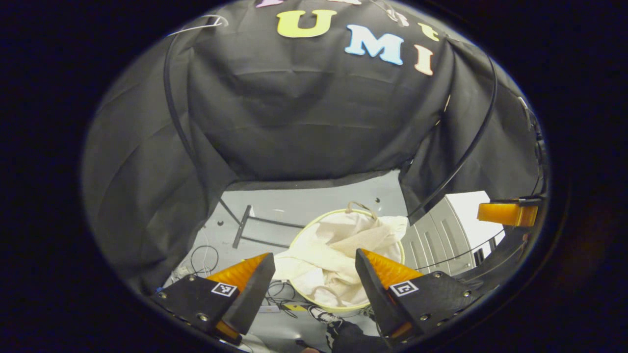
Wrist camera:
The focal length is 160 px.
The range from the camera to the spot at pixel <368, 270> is 0.099 meters.
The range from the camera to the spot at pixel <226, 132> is 0.758 meters.
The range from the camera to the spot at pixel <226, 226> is 0.917 meters.
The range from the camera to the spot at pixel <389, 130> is 0.880 meters.
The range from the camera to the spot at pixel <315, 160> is 1.004 meters.
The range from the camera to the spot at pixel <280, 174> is 1.049 meters.
